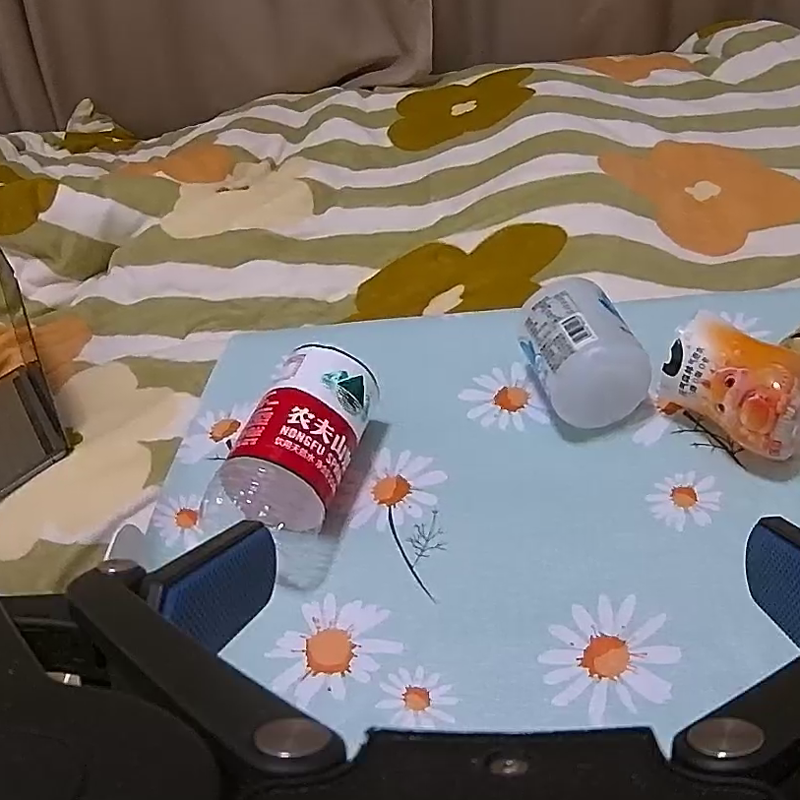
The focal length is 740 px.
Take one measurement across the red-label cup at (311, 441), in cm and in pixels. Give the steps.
Actual size ≈ 6.2 cm
Endpoints: (250, 414), (352, 459)
Size in pixels = sqrt((352 - 250)^2 + (459 - 414)^2) = 111 px
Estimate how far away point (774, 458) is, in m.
0.38
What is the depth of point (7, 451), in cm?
71.4
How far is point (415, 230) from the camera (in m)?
0.99
